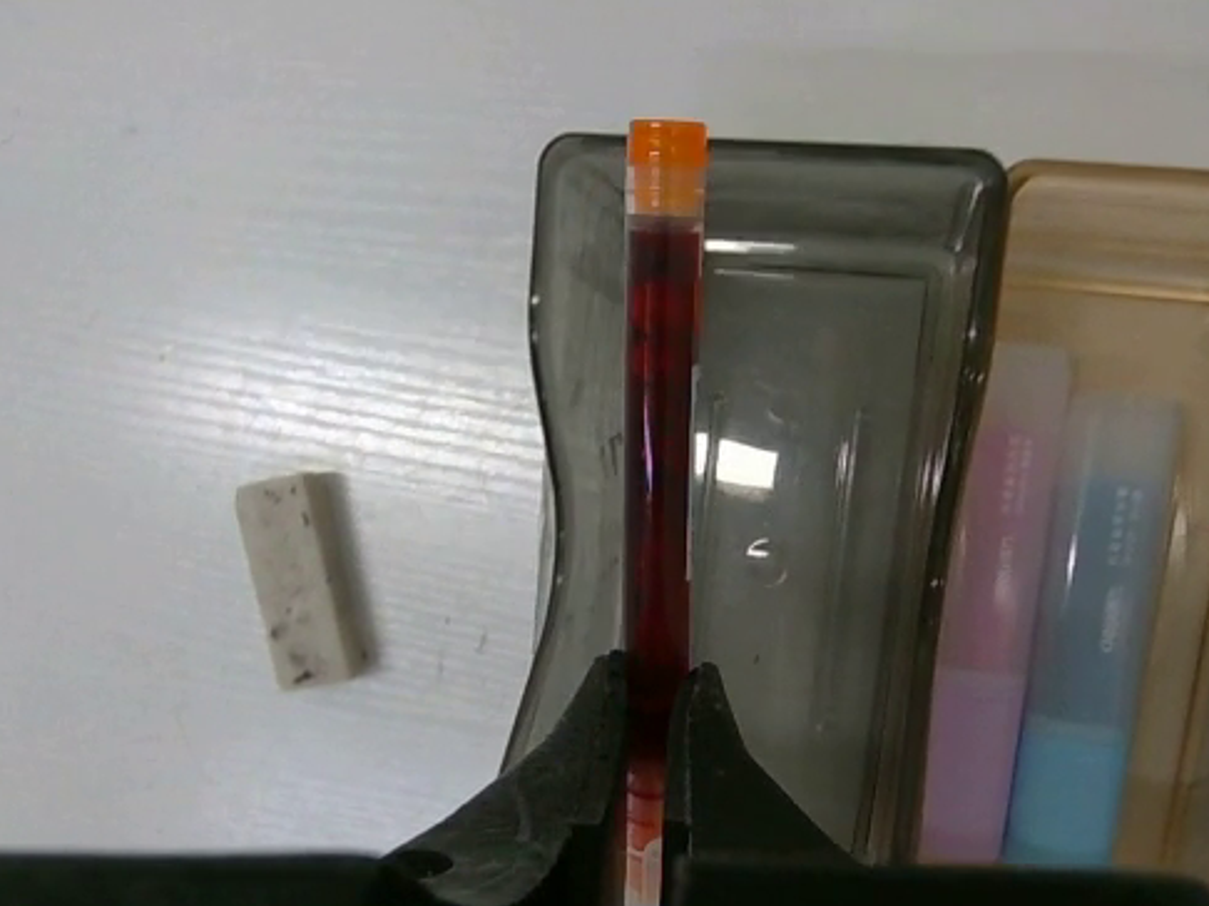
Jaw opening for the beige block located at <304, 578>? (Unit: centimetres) ~2 centimetres.
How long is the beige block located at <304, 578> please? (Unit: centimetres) ~5 centimetres.
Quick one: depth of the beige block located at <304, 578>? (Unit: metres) ~0.25 metres.
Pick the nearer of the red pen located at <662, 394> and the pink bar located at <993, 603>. The red pen.
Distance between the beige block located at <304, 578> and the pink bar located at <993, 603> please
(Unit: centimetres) ~17 centimetres.
